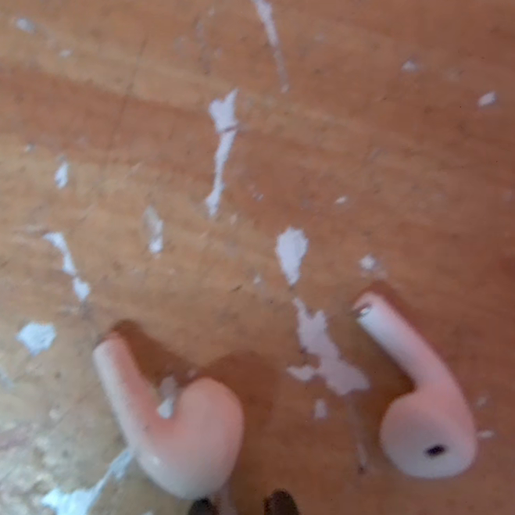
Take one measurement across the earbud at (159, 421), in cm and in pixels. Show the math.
Physical size ≈ 2.6 cm
Endpoints: (106, 396), (237, 457)
Size in pixels = √((237 - 106)² + (457 - 396)²) = 145 px
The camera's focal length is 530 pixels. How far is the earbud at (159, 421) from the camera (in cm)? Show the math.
Depth = focal length × physical size / size in pixels = 530 × 2.6 / 145 = 9.5 cm
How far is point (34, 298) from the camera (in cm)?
10.2
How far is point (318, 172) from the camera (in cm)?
10.5
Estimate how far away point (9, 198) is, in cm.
10.3
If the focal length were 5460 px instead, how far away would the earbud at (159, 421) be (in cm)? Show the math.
Depth = focal length × physical size / size in pixels = 5460 × 2.6 / 145 = 97.9 cm
